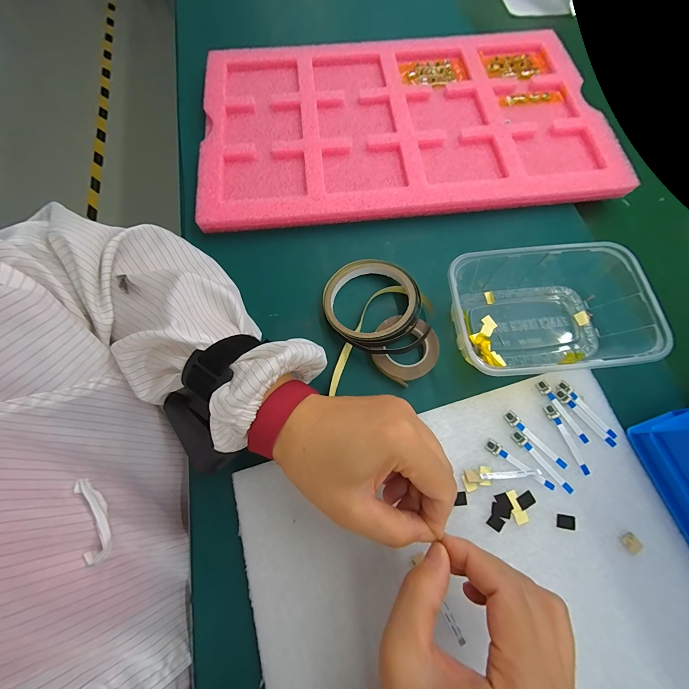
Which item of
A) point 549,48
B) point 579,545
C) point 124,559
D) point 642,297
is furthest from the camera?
point 549,48

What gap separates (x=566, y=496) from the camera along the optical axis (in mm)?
241

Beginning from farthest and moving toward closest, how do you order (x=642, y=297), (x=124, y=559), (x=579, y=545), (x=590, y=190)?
(x=590, y=190), (x=642, y=297), (x=579, y=545), (x=124, y=559)

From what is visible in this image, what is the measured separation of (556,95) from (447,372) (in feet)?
1.37

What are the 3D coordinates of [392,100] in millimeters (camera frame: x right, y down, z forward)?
(62, -313, 379)

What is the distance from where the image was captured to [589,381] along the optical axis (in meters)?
0.27

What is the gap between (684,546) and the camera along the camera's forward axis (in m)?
0.23

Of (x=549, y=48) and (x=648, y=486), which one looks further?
(x=549, y=48)

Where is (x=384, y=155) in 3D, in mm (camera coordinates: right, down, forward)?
(49, -231, 362)

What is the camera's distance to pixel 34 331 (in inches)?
7.11

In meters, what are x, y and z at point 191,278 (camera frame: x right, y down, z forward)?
(-0.117, -0.050, 0.226)

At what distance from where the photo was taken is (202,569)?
22.8 centimetres

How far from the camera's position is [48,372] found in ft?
0.62

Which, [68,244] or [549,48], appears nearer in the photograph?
[68,244]

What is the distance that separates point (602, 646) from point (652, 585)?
0.198 ft

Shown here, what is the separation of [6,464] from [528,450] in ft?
1.16

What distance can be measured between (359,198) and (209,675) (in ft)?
1.41

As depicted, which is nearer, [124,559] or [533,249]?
[124,559]

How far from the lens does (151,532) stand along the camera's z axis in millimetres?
213

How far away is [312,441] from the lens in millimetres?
176

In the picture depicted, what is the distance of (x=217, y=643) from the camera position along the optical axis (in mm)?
216

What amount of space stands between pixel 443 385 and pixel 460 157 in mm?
284

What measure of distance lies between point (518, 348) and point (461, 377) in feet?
0.22
